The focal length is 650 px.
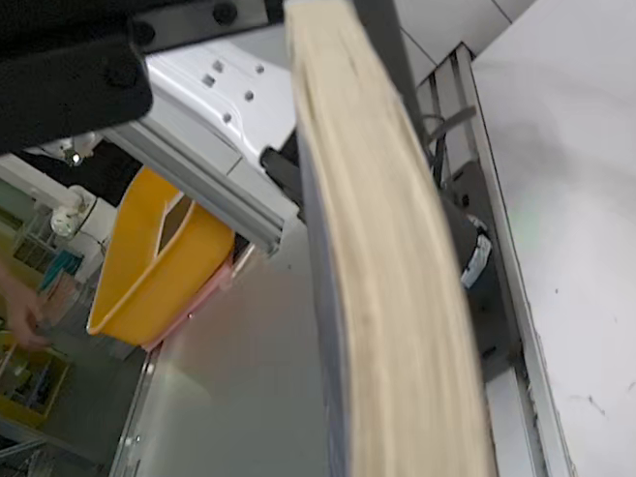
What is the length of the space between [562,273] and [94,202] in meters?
1.135

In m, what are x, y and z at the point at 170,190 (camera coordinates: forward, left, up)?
(1.094, 0.222, 0.066)

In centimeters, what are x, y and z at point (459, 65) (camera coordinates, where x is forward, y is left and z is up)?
(65.1, -14.6, 16.0)

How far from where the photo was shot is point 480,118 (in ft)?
1.839

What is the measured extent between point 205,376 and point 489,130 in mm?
397

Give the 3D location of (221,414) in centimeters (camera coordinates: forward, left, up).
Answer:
(64.6, 8.9, -16.2)

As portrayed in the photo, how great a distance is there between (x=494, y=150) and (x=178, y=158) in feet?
1.203

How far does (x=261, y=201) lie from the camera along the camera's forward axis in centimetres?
78.5

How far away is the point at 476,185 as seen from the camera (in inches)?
19.31

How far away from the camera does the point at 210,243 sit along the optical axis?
80.8 centimetres

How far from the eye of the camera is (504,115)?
53.1cm

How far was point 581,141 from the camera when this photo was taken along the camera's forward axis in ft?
1.409

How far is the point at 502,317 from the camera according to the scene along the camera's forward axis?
381 millimetres

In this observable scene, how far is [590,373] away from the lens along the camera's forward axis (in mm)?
315

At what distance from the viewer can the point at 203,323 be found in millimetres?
830
